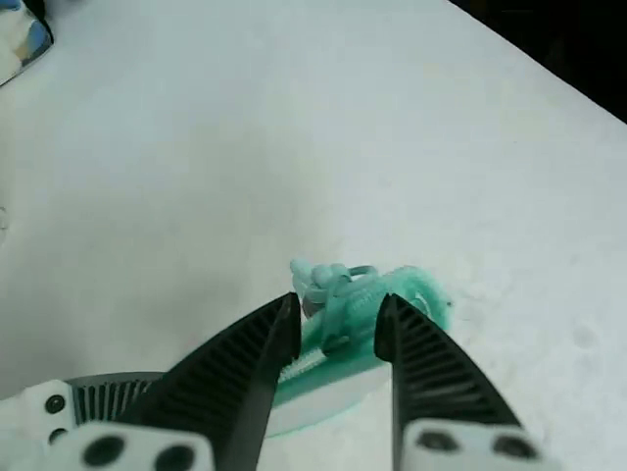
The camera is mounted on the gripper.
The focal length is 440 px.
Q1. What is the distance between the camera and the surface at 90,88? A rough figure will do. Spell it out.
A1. Three hundred eighty-two millimetres.

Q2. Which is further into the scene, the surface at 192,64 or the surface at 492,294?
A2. The surface at 192,64.

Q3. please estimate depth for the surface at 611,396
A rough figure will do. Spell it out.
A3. Three hundred twenty-five millimetres.

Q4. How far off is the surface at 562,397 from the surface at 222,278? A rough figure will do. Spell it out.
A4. Two hundred sixty-six millimetres.

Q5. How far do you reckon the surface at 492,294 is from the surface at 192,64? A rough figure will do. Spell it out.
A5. Three hundred twenty-one millimetres.

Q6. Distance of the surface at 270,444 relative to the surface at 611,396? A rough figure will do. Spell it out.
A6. Two hundred fifty-one millimetres.

